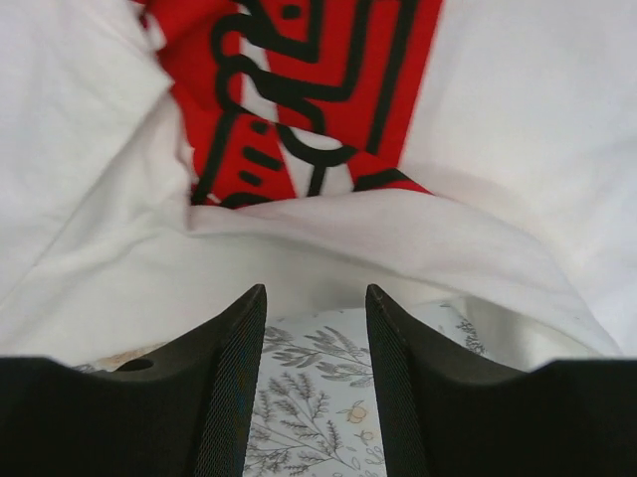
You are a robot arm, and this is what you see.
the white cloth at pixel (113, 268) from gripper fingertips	13.7 cm
